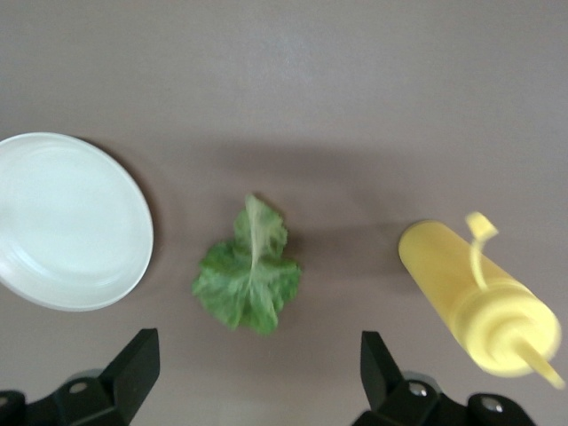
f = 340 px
**How far forward of the tool tip is the cream-white plate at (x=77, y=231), along the tool axis? Report lengths in mm. Use a full sentence.**
The forward distance from the fingertips along the approach axis to the cream-white plate is 228 mm.

**Which way should the end effector shift to line up with the lettuce, left or right? Use a full sentence.**
Horizontally, the lettuce is offset from the gripper to the left.

**Is the cream-white plate found on the right side of the jaws from the camera's view?**
No

**How far is it, along the gripper's heading, from the fingertips to the lettuce? Report lengths in mm. Use a full sentence.**
For the fingertips to be even with the lettuce, the arm must advance 219 mm.

